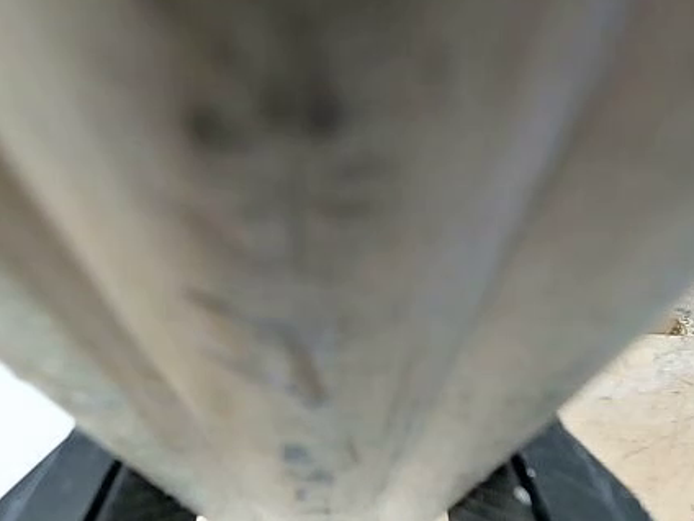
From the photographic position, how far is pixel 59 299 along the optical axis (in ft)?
0.142

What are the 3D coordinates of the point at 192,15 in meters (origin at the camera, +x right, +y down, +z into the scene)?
(-0.010, -0.015, 0.034)

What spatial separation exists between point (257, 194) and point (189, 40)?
0.010 m

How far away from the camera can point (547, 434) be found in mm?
66

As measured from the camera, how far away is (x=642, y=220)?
0.134 feet

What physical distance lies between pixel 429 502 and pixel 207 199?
0.055 meters

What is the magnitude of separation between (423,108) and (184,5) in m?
0.016

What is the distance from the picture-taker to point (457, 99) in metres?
0.035

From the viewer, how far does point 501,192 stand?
3.9 centimetres

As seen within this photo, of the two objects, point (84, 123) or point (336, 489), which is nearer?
point (84, 123)

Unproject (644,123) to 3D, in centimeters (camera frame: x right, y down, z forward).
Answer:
(2.1, -0.9, 3.6)

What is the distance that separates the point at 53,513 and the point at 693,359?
155mm

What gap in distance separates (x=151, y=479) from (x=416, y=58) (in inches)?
2.34

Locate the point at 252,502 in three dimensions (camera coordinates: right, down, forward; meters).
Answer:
(-0.013, 0.034, 0.066)

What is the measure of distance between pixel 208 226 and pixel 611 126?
30mm

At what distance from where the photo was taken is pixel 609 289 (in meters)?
0.045

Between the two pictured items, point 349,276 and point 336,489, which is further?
point 336,489

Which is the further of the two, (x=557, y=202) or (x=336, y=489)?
(x=336, y=489)

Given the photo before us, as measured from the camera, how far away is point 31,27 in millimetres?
34

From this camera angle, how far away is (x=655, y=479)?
0.365 ft

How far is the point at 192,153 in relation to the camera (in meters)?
0.035
